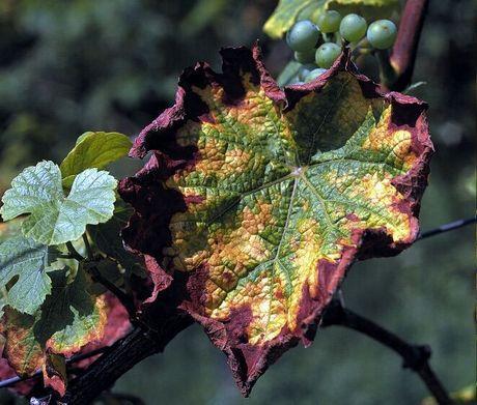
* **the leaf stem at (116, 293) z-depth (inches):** 18
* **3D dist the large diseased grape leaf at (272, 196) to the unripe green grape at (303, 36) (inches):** 4
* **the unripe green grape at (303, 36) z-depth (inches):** 20
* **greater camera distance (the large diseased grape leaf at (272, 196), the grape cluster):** grape cluster
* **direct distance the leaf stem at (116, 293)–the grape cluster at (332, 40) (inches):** 6
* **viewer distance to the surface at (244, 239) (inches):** 17
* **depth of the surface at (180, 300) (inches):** 17
